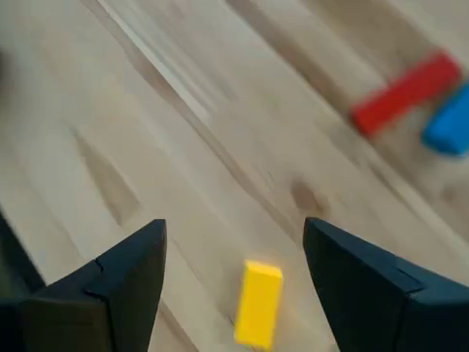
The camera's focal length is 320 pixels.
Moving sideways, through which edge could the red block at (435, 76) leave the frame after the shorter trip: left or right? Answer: Right
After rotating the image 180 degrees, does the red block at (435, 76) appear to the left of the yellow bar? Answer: Yes
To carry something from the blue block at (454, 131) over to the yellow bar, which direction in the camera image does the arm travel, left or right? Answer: Left
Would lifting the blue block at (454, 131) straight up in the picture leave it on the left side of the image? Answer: No
